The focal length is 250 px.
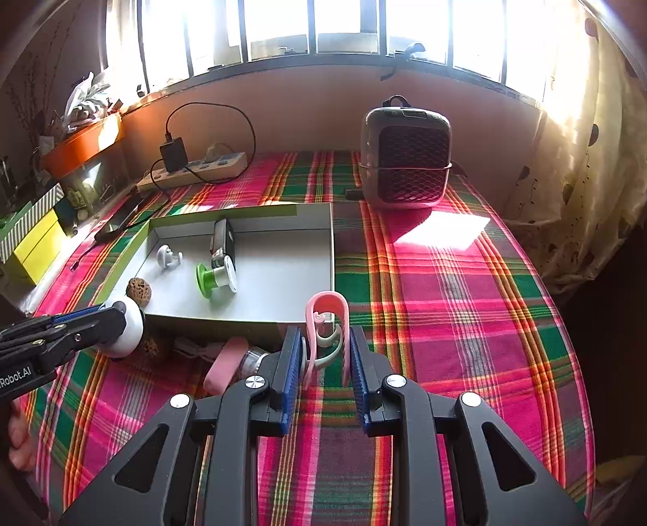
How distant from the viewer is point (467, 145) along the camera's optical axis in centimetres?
43.4

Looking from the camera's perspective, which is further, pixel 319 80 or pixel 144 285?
pixel 319 80

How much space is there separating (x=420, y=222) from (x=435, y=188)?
4.9cm

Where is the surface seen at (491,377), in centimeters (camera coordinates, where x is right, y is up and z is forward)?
(13.4, -8.3, 15.0)

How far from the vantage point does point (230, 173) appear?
0.410 m

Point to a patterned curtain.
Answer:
[586,161]

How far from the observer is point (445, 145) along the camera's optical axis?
0.244 m

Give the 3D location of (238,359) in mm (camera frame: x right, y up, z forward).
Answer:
(-55, -59, 152)

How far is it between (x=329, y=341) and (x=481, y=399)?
75 millimetres

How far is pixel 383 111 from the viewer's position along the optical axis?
0.757 feet

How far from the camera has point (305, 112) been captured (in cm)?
43.3

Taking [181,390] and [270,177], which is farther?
[270,177]

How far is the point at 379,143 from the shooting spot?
0.245 m

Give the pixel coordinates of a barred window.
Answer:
[323,24]

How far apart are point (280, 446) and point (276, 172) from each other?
1.345 ft

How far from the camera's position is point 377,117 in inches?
9.22

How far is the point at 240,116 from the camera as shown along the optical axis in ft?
1.449

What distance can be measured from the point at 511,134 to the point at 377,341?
57.7cm

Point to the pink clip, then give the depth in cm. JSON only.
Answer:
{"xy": [327, 299], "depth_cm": 12.5}

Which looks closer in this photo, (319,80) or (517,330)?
(517,330)
